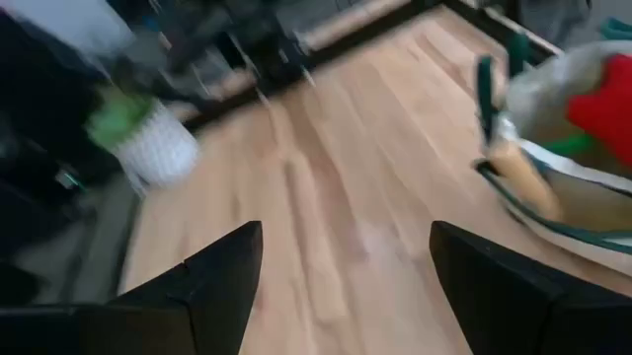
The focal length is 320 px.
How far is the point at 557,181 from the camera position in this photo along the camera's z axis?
225 millimetres

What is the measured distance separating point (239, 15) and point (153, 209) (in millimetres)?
420

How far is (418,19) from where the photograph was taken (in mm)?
654

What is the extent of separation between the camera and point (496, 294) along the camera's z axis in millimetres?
73

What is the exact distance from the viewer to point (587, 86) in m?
0.260

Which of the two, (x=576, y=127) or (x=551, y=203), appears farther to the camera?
(x=576, y=127)

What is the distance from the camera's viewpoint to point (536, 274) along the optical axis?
6.7 centimetres

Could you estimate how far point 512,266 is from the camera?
0.071 meters

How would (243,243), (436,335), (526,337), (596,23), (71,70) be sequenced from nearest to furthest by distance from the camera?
1. (526,337)
2. (243,243)
3. (436,335)
4. (71,70)
5. (596,23)

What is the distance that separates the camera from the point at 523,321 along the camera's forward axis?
6.5 cm

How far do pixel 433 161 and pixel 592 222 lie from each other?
0.218m

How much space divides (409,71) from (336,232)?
1.065 feet

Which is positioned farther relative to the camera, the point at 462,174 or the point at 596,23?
the point at 596,23

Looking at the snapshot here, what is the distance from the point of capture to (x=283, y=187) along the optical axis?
20.28 inches

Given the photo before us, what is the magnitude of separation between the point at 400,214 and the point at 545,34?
1537 mm

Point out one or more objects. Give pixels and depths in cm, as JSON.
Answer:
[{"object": "bag", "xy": [563, 187], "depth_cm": 22.4}]

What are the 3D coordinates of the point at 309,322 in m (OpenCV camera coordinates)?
(-0.015, 0.167, 0.366)

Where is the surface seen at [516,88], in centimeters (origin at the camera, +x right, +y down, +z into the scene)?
(16.4, -7.6, 26.7)
